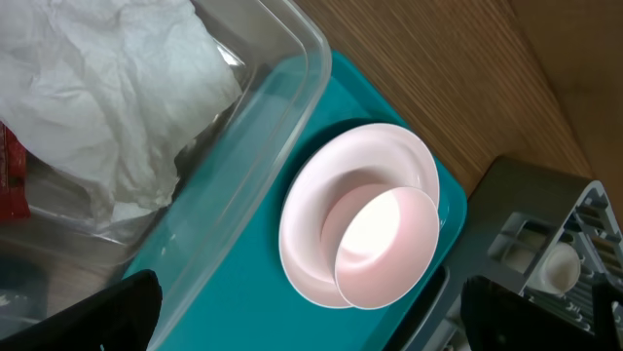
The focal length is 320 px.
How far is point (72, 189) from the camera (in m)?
0.205
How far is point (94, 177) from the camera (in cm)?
17.8
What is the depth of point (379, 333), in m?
0.382
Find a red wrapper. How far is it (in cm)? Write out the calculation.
Pixel: (16, 171)
Edge pixels: (15, 136), (15, 218)
Size in pixels = 218 - 136 = 82 px
Physical size ≈ 4.3 cm
Depth = focal length × physical size / size in pixels = 320 × 4.3 / 82 = 16.8 cm
